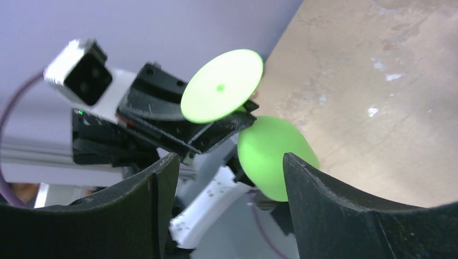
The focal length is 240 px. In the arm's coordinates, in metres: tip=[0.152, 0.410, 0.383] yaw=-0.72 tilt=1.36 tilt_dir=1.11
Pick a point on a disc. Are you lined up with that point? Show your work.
Disc: at (221, 86)
Where the gripper would land if it went straight down: (407, 193)
Error right in the image ~ -0.017 m
Error up in the image ~ 0.062 m
Image right, in the arm's axes = (cos(yaw), sin(yaw)) = (cos(-0.72), sin(-0.72)) = (0.752, -0.659)
Image up, in the arm's axes = (-sin(yaw), cos(yaw)) = (0.659, 0.752)
Move = error right * image right + error up * image up = -0.017 * (0.752, -0.659) + 0.062 * (0.659, 0.752) = (0.028, 0.058) m
New position = tip + move = (0.152, 0.410) + (0.028, 0.058) = (0.180, 0.468) m
Length of the move = sqrt(0.028**2 + 0.058**2) = 0.064 m
Lined up (within 0.02 m)? 0.064 >= 0.02, so no
